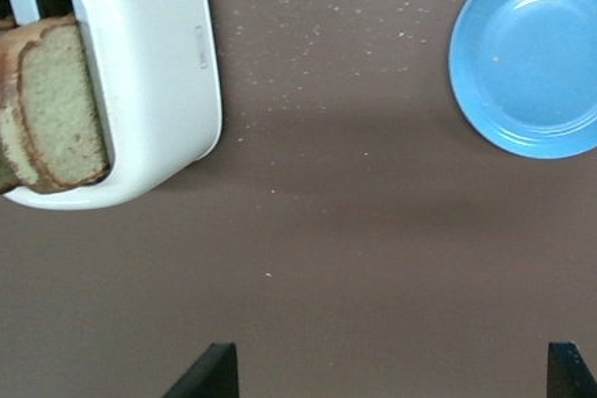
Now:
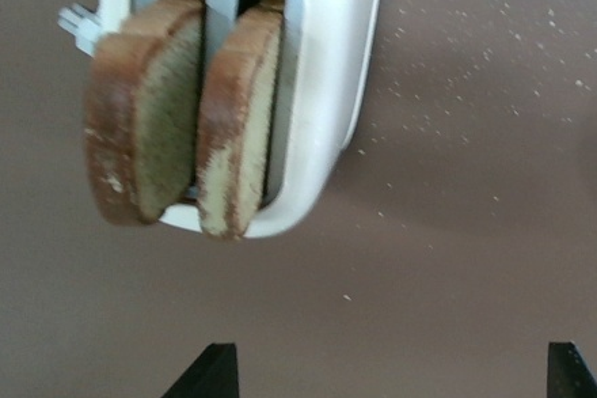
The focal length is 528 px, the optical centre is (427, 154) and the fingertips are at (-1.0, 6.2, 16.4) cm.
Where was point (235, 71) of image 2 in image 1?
[4, 50]
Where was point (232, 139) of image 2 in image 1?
[10, 99]
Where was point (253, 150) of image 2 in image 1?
[62, 119]
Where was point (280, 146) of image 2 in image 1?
[105, 122]
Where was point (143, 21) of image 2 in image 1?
out of view
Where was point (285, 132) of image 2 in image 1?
[105, 109]
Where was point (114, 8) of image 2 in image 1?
out of view
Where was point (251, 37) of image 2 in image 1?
[29, 30]
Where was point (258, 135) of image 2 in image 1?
[70, 110]
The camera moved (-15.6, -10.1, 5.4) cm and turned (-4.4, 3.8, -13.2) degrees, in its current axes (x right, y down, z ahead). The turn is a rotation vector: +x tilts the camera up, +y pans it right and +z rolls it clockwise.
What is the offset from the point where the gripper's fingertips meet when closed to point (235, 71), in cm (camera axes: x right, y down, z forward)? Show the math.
Same point in image 1: (4, 50)
Lens distortion: small
With the camera's turn undone = (4, 50) rotated by (4.4, -3.8, 13.2) degrees = (-25, -107)
Parallax in x = -25 − 235 = -260 px
Pixels from centre = -25 − 427 = -452 px
Depth = (focal length × move right − pixels from centre × move ahead) ÷ parallax = (528 × (-15.6) − (-452) × 5.4) ÷ (-260) = (-8236.8 − (-2440.8)) ÷ (-260) = -5796 ÷ (-260) = 22.3 cm
Right of the camera = (x − centre x) × depth ÷ focal length = (235 − 427) × 22.3 ÷ 528 = -8.1 cm
Down from the camera = (y − centre y) × depth ÷ focal length = (71 − 154) × 22.3 ÷ 528 = -3.5 cm
Offset = (right, down, depth) − fingertips = (-8.1, -3.5, 22.3) − (-1.0, 6.2, 16.4) = (-7.1, -9.7, 5.9) cm
If I closed now, would that point be between the fingertips? no
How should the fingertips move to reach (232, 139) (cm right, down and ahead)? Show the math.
Same point in image 1: (10, 99)
Lens distortion: small
With the camera's turn undone = (10, 99) rotated by (4.4, -3.8, 13.2) degrees = (-28, -52)
Parallax in x = -28 − 232 = -260 px
Pixels from centre = -28 − 427 = -455 px
Depth = (focal length × move right − pixels from centre × move ahead) ÷ parallax = (528 × (-15.6) − (-455) × 5.4) ÷ (-260) = (-8236.8 − (-2457)) ÷ (-260) = -5779.8 ÷ (-260) = 22.2 cm
Right of the camera = (x − centre x) × depth ÷ focal length = (232 − 427) × 22.2 ÷ 528 = -8.2 cm
Down from the camera = (y − centre y) × depth ÷ focal length = (139 − 154) × 22.2 ÷ 528 = -0.6 cm
Offset = (right, down, depth) − fingertips = (-8.2, -0.6, 22.2) − (-1.0, 6.2, 16.4) = (-7.2, -6.8, 5.8) cm
If I closed now, would that point be between the fingertips? no
